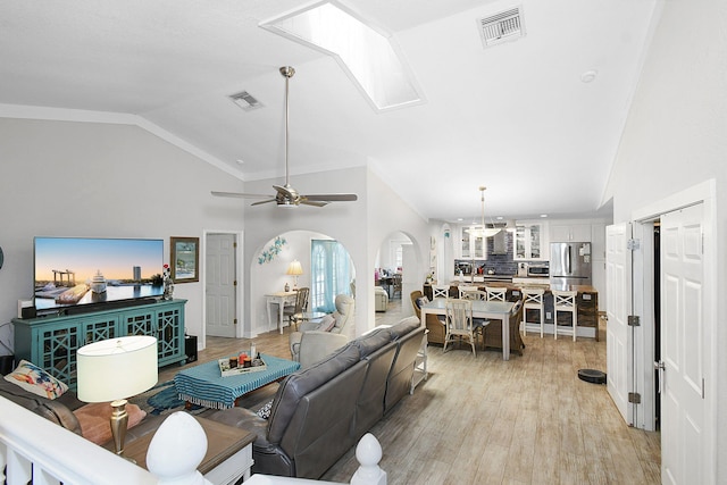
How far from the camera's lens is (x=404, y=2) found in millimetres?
2727

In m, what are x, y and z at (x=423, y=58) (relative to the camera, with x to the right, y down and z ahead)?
(0.56, -1.72, 3.51)

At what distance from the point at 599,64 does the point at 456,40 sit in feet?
4.48

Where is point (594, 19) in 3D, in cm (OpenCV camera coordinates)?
(180, -174, 293)

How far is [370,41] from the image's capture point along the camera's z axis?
13.5 feet

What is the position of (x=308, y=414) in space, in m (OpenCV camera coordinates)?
(-0.34, 1.05, 2.31)

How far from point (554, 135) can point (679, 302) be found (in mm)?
3011

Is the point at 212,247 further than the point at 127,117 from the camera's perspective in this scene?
Yes

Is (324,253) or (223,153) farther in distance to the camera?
(324,253)

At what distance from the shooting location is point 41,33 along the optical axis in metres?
2.95

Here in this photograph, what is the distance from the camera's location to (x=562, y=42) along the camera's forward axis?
317 centimetres

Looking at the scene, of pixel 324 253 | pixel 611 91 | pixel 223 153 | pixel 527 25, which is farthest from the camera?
pixel 324 253

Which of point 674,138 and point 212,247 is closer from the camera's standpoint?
point 674,138

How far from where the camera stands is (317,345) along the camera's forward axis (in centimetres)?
446

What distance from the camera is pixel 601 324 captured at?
7922 mm

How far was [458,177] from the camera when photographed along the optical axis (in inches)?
249

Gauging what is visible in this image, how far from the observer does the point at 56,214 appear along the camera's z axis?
4.69m

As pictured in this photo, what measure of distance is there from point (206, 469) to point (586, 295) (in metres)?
7.08

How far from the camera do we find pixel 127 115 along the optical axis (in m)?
5.26

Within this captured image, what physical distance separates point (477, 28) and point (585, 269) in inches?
303

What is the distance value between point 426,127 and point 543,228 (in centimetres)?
609

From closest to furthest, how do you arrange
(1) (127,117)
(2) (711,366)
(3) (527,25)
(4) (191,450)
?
(4) (191,450) < (2) (711,366) < (3) (527,25) < (1) (127,117)

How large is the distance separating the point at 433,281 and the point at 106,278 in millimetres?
6708
